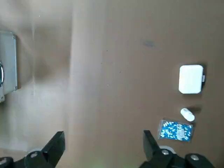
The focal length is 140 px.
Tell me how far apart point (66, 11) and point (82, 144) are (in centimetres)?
59.2

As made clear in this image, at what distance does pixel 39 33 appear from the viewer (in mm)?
548

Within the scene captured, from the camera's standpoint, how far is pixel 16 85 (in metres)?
0.603

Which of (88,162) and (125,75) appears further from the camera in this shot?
(88,162)

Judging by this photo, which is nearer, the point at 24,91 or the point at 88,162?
the point at 24,91

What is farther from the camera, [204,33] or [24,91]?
[24,91]

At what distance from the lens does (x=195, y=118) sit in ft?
1.890

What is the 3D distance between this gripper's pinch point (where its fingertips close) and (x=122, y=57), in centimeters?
42.2

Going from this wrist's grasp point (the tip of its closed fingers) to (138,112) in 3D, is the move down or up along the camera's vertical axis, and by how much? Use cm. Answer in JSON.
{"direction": "down", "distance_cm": 6.6}

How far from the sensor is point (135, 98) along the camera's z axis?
0.579 m

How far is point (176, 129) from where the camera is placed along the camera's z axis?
58.6 cm

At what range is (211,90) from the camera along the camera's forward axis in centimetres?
54.1

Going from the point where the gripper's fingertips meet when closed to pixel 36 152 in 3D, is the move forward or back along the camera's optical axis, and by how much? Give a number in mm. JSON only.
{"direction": "back", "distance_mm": 58}

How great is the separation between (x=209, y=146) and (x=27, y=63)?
882 millimetres

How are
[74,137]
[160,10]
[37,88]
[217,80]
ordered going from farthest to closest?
[74,137] > [37,88] > [217,80] > [160,10]

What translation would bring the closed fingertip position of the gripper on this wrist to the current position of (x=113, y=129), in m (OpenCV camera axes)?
(0.014, 0.153, 0.469)

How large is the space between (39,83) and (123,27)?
43.3 centimetres

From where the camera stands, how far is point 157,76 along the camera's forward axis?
54.8cm

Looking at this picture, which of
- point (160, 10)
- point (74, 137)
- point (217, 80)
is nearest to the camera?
point (160, 10)

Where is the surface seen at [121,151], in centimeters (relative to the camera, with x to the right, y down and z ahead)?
(4.2, 32.0, 64.9)

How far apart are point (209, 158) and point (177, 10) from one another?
652mm

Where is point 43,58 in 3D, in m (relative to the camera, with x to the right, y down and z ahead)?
(-0.293, -0.112, 0.572)

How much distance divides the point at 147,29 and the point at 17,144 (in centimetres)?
83.3

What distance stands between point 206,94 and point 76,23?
1.940 feet

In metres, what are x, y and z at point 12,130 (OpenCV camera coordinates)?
(-0.509, 0.234, 0.682)

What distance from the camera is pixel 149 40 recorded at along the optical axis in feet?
1.696

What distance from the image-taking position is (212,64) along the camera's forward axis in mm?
517
